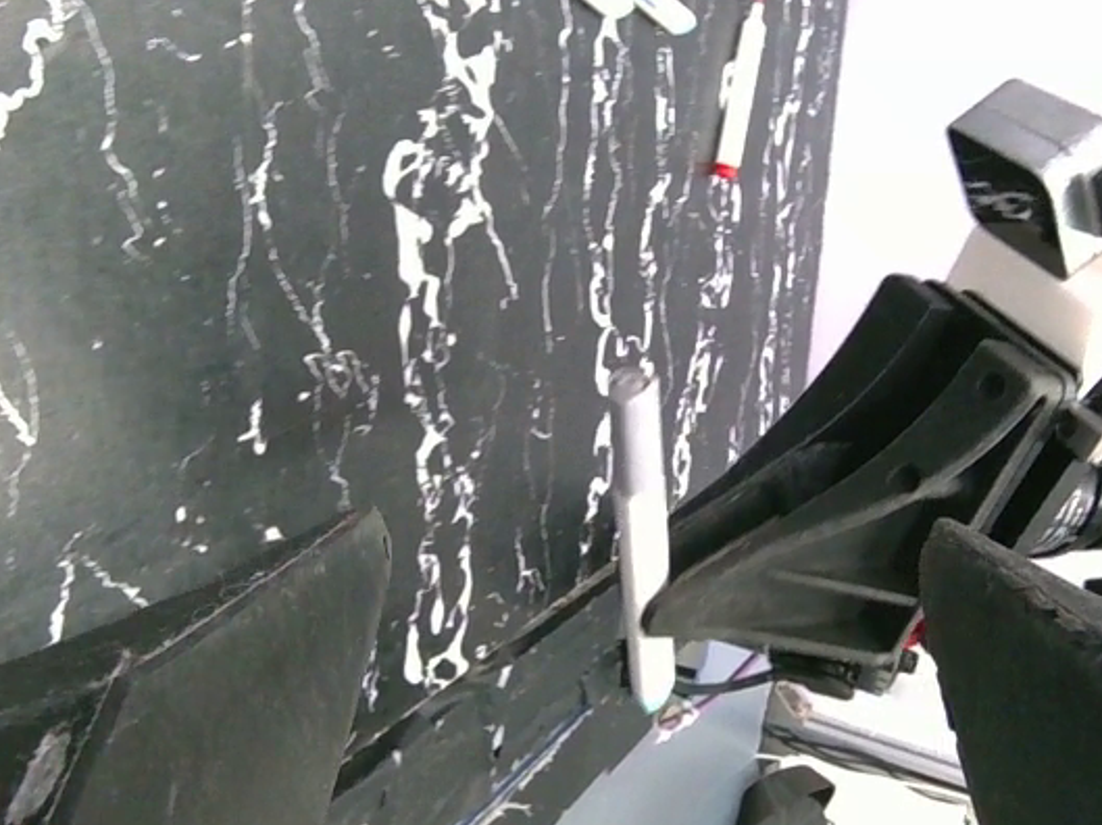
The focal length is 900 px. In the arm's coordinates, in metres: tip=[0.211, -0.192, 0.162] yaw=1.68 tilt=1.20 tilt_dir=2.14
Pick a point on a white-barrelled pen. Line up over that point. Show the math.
White-barrelled pen: pixel (634, 401)
Where the gripper would land: (53, 385)
Offset right in the image ≈ 0.055 m
Offset up in the image ≈ -0.005 m
Image right, in the arm's axes = (cos(yaw), sin(yaw)) = (cos(1.68), sin(1.68)) = (-0.109, 0.994)
Image up, in the arm's axes = (-sin(yaw), cos(yaw)) = (-0.994, -0.109)
Move = offset right × image right + offset up × image up = 0.055 × (-0.109, 0.994) + (-0.005) × (-0.994, -0.109) = (-0.001, 0.055) m
Goal = tip + move = (0.211, -0.192) + (-0.001, 0.055) = (0.210, -0.137) m
Length of the move = √((-0.001)² + 0.055²) = 0.055 m
Lined up before the move (within 0.02 m)? 0.055 ≥ 0.02, so no
